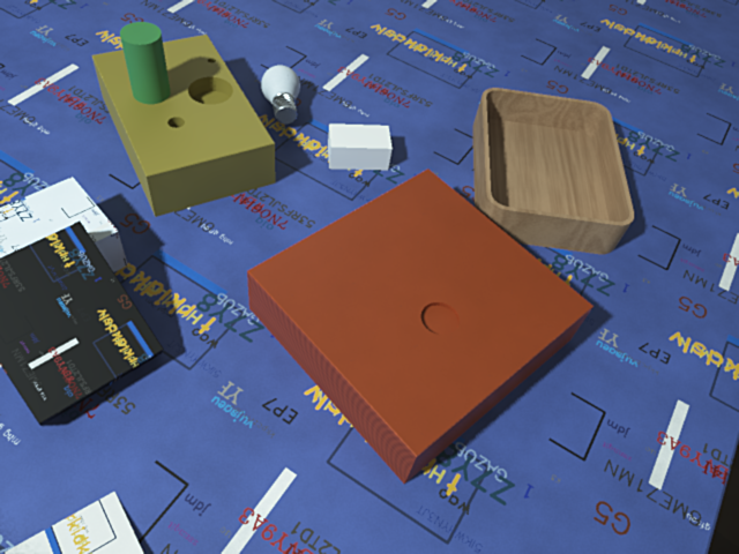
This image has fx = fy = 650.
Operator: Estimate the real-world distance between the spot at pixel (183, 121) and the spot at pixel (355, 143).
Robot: 12 cm
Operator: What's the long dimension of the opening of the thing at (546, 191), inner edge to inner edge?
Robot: 12 cm
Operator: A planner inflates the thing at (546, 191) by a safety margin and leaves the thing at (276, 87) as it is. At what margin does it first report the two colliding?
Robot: 14 cm
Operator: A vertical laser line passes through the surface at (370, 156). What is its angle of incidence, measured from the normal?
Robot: 90°
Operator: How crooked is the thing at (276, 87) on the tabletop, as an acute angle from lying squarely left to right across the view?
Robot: 79°
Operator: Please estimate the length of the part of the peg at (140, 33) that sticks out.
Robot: 5 cm
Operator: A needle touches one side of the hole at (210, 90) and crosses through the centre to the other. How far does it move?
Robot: 3 cm
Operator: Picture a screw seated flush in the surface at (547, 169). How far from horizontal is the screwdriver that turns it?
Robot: 90°
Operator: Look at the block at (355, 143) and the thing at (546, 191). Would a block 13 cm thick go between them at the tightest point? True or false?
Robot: false
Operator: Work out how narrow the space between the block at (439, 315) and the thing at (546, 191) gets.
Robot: 2 cm
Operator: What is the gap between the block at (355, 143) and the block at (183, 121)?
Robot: 4 cm
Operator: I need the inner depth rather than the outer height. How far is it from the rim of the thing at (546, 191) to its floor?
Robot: 3 cm
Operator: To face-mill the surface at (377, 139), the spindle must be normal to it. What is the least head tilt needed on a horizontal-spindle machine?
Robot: 90°
